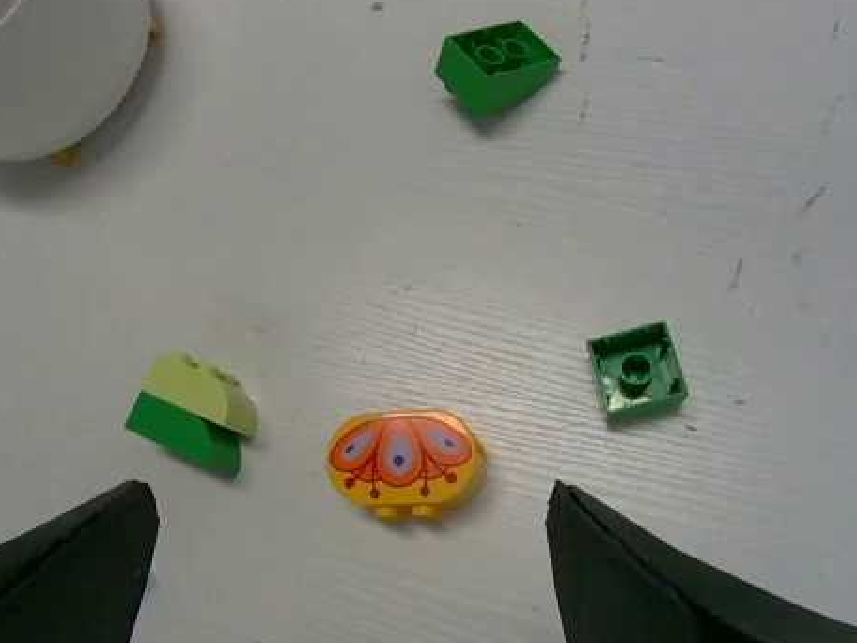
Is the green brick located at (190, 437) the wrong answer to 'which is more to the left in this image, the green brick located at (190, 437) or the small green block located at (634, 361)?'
no
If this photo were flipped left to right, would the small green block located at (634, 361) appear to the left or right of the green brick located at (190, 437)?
left
